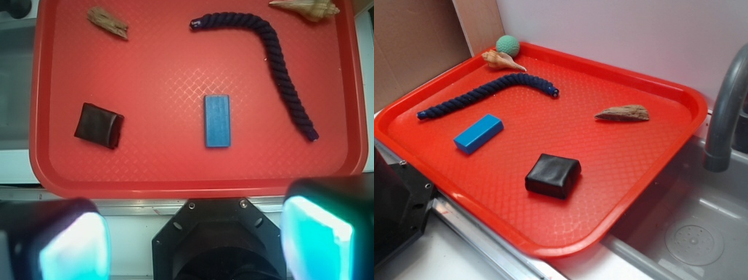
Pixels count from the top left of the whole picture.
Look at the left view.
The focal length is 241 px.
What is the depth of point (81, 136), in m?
0.275
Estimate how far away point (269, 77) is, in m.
0.298
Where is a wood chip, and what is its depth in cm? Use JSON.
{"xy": [108, 22], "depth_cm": 28.7}
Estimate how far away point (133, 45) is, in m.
0.299
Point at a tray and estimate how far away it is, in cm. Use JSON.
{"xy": [195, 169], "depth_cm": 28.8}
